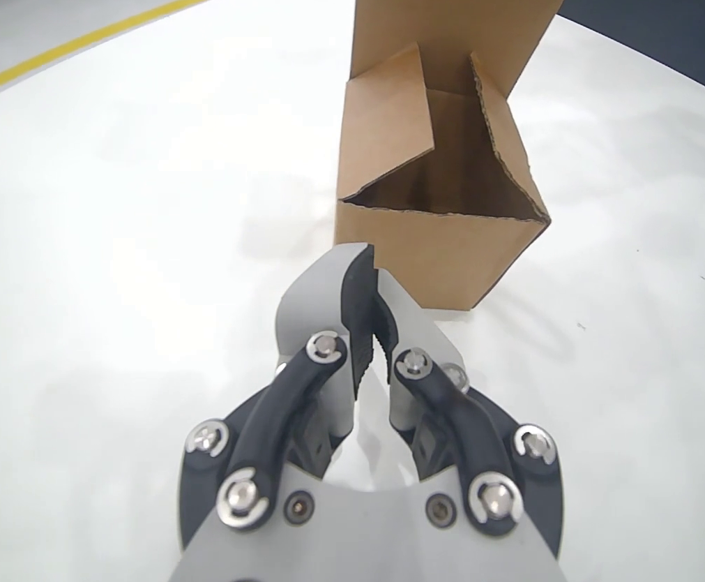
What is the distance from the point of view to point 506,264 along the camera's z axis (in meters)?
0.151

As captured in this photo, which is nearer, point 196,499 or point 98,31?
point 196,499

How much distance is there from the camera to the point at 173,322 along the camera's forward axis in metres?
0.179

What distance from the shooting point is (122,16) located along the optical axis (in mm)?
1535

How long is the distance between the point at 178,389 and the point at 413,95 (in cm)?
17.0

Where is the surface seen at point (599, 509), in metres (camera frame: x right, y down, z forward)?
(0.117, 0.104, 0.148)

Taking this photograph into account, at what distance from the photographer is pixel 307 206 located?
22.4 centimetres

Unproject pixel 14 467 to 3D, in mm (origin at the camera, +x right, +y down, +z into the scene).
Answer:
(-147, 77, 141)

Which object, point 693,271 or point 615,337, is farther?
point 693,271

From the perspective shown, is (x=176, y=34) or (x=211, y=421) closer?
(x=211, y=421)

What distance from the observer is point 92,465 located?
0.474 feet

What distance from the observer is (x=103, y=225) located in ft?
0.670

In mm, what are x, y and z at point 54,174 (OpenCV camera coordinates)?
(-202, -79, 220)

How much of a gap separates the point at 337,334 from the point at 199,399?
0.359 ft

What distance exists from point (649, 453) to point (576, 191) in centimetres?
19.2

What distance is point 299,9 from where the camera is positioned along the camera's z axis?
1.177 feet

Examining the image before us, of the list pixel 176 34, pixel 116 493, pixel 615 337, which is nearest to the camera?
pixel 116 493

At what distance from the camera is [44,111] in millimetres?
247

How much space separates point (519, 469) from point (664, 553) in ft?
0.511

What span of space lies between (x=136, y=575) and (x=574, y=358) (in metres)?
0.231

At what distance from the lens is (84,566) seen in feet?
0.417

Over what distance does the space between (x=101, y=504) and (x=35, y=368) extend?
0.245ft

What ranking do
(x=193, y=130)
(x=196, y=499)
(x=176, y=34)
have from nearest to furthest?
(x=196, y=499) → (x=193, y=130) → (x=176, y=34)
